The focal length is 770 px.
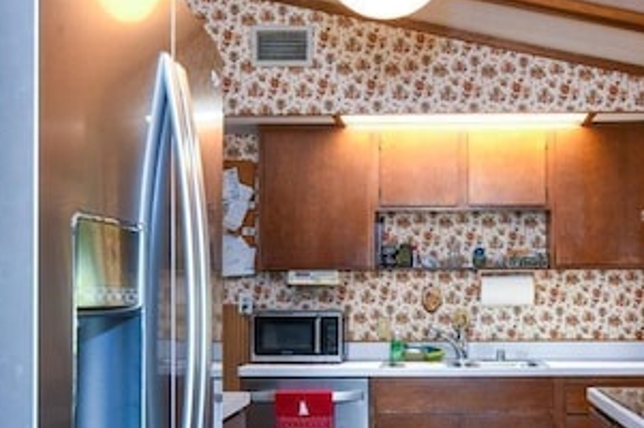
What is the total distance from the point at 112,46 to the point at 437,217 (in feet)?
11.6

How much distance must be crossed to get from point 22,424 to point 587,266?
3.71m

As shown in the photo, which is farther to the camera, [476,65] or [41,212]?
[476,65]

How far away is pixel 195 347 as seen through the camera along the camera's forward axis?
1.32 m

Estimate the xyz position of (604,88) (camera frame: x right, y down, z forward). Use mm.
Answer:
(1522, -675, 4080)

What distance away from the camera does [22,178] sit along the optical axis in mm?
954

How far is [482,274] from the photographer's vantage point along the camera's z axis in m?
4.47

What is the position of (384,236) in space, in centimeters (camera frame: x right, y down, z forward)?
(37, 14, 456)

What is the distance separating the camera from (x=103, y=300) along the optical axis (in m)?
1.10

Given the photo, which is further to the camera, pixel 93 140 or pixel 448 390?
pixel 448 390

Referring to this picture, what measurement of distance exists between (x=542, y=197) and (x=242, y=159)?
1783mm

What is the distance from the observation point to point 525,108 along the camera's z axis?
417 cm

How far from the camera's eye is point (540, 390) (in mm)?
3830

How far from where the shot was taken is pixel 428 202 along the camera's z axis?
14.1 ft

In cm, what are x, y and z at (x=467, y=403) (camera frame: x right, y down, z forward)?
(76, 98, 388)

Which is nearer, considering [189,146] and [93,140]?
[93,140]

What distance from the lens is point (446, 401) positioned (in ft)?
12.8

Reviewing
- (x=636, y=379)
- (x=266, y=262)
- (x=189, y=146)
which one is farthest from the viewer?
(x=266, y=262)

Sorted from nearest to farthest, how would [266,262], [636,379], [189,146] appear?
[189,146] < [636,379] < [266,262]

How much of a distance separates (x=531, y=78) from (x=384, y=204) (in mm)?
1061

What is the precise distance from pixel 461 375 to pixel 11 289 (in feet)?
10.5

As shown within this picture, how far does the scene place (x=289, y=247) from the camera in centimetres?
438

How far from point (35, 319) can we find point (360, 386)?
3172 mm
